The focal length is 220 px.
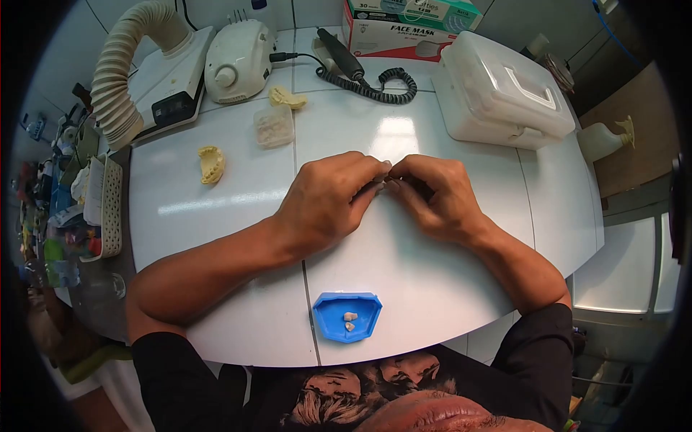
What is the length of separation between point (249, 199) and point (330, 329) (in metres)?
0.196

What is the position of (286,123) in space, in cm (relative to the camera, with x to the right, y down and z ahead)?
(-8.7, -12.0, 28.6)

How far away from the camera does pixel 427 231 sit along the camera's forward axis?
0.237 metres

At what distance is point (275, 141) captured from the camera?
276mm

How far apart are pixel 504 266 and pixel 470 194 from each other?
12.0 cm

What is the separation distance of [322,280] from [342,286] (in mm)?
26

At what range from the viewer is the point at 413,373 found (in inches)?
10.91

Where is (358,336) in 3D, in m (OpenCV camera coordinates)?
(0.012, 0.159, 0.244)

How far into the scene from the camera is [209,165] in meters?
0.261

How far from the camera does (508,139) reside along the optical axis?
0.282m

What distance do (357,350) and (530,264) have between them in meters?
0.271

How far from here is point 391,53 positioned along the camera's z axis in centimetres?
32.0

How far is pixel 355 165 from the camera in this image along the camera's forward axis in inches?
8.02

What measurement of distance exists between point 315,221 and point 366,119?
18.4 cm

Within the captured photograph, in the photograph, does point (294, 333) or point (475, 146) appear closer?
point (294, 333)

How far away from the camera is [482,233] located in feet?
0.751

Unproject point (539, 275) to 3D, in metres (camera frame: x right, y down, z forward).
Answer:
(0.278, 0.096, 0.221)

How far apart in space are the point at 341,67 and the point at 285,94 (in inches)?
3.62

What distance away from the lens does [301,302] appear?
0.259 metres
